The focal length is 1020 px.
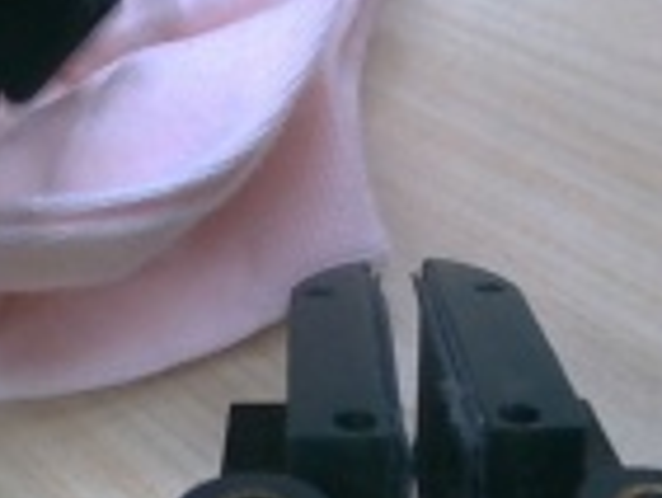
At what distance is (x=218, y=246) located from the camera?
11.8cm

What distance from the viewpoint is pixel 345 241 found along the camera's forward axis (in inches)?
4.65

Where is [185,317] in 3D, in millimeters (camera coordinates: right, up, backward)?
(-18, -8, -126)

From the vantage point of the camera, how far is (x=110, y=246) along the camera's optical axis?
0.100m

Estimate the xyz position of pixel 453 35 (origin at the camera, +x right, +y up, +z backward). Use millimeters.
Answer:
(18, 32, -156)

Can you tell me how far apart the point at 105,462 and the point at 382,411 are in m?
0.058

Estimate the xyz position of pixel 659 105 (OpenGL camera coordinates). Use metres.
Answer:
(0.046, 0.020, -0.146)

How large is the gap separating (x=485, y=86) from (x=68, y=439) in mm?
77

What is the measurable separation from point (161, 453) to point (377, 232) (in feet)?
0.121

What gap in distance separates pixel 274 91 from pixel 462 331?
3.5 cm

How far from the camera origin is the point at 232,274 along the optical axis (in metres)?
0.120

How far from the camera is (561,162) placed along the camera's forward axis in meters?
0.141

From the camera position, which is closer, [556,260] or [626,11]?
[556,260]

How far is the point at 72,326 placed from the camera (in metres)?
0.126

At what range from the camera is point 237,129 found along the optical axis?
0.334ft

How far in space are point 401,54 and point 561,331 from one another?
51mm

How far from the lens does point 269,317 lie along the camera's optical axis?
0.119m

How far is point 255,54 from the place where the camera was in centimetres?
10.9

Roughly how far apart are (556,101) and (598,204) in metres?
0.019

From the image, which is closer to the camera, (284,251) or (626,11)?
(284,251)
